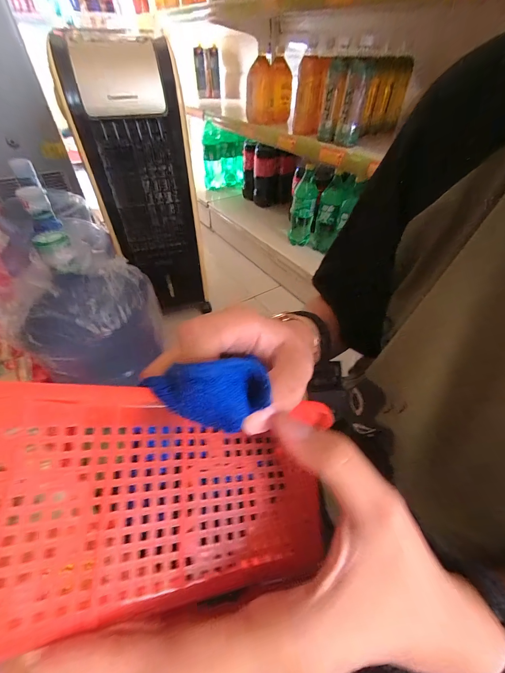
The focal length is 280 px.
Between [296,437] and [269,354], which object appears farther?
[269,354]

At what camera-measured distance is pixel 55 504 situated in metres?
0.10

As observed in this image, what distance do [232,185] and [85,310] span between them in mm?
1521

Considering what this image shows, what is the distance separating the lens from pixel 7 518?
8.9cm

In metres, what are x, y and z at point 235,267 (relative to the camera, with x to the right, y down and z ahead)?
(-0.094, -0.394, 1.601)

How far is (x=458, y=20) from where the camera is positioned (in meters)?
0.81

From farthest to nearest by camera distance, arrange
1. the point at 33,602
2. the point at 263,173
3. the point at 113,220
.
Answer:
the point at 263,173, the point at 113,220, the point at 33,602

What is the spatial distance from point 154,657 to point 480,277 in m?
0.23

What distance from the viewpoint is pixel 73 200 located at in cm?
97.8

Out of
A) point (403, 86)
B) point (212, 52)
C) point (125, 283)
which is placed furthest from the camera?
point (212, 52)

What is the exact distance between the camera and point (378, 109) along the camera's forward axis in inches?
35.27

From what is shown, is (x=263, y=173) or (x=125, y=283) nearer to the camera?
(x=125, y=283)

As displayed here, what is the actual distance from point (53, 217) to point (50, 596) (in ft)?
2.82

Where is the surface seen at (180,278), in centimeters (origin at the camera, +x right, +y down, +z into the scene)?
(-25.3, -20.4, 98.9)

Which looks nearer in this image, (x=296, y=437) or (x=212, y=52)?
(x=296, y=437)

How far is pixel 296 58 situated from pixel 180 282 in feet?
5.01

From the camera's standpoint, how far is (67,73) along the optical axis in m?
0.60

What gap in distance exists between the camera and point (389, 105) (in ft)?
2.97

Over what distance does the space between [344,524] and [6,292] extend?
2.261 feet

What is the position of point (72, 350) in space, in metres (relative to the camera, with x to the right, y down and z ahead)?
(-0.328, 0.025, 0.513)

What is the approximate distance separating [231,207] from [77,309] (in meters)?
1.22

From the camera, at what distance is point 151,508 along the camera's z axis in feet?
0.36

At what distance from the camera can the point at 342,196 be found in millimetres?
1001
